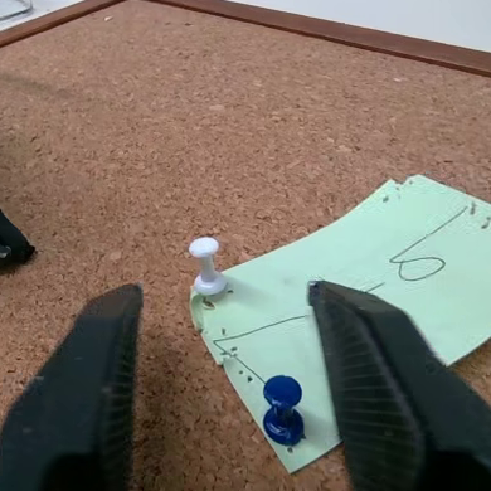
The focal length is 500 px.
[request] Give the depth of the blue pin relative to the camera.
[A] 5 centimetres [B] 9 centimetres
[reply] B
